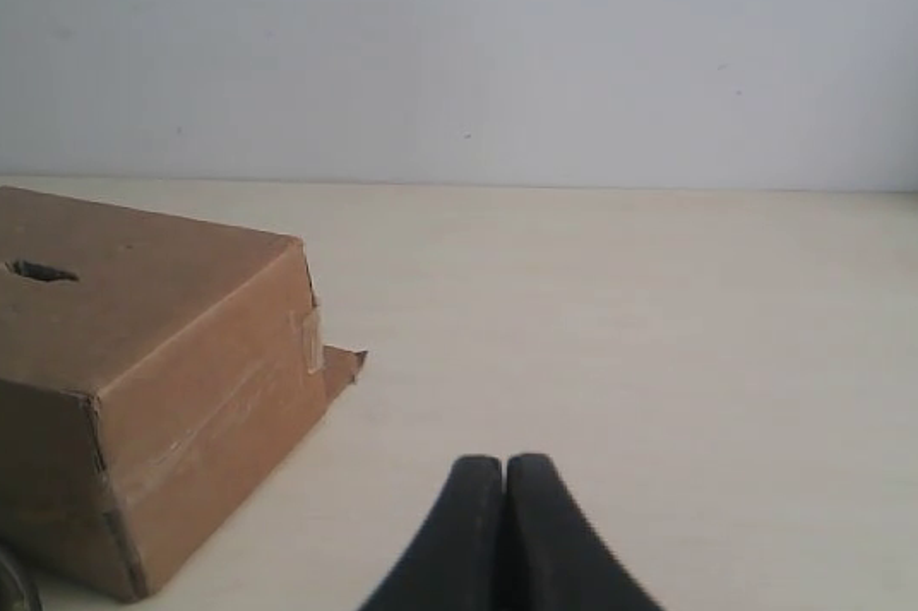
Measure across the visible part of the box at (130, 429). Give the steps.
Actual size ≈ 17.0 cm
Opposite edges: (102, 590), (168, 216)
Apparent size = √((168 - 102)² + (590 - 216)²) = 380 px
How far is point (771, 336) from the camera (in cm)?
50.2
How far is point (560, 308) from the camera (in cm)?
53.2
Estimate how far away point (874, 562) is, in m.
0.35
